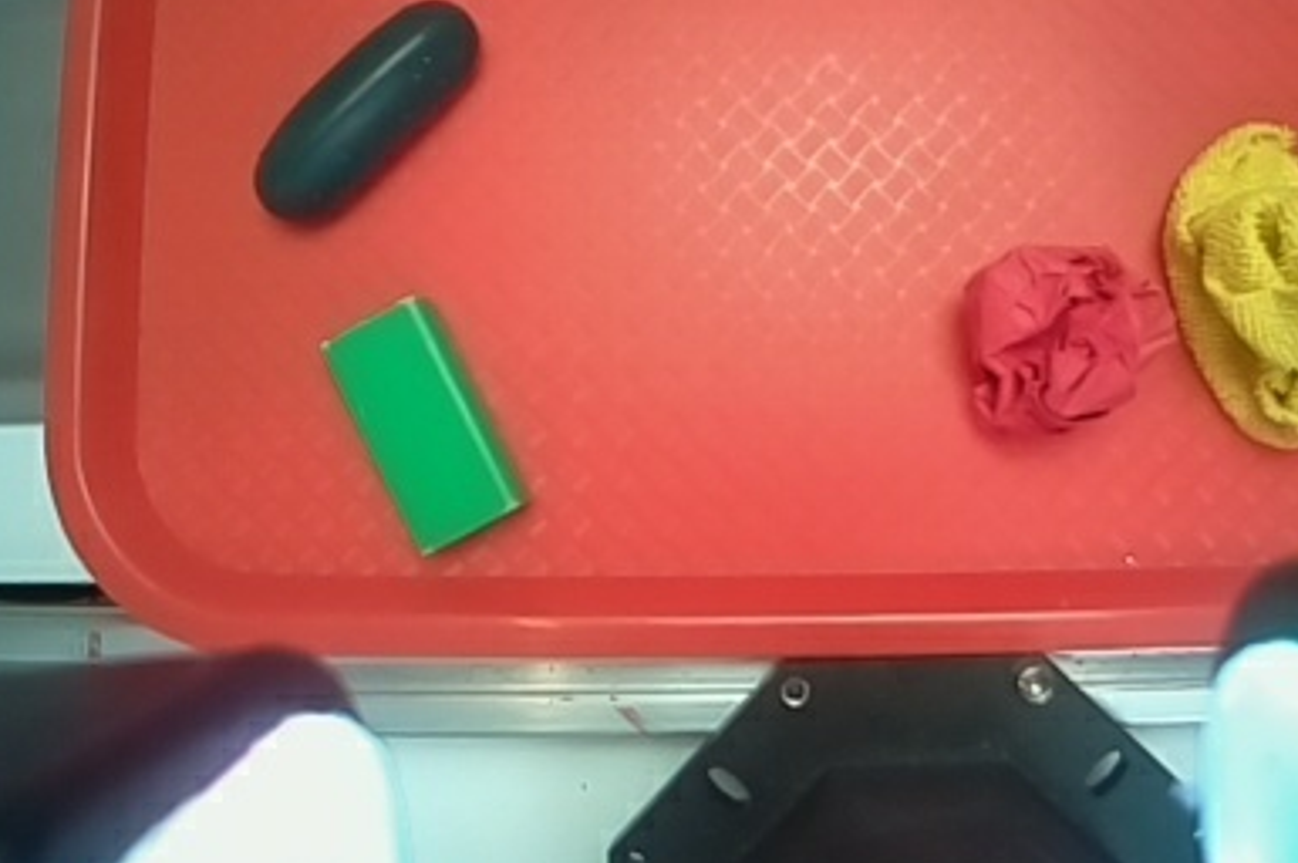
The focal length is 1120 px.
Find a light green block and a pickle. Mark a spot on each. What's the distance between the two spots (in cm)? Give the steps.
Light green block: at (423, 423), depth ≈ 29.0 cm
Pickle: at (365, 116), depth ≈ 29.1 cm
Difference in the image plane ≈ 8.2 cm
Depth difference = 29.1 − 29.0 = 0.1 cm
Distance = √(difference in the image plane² + depth difference²) = √(8.2² + 0.1²) = 8.2 cm
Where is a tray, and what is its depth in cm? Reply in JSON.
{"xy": [804, 584], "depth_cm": 29.0}
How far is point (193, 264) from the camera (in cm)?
30.3
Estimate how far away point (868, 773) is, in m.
0.271
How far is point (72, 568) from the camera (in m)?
0.301
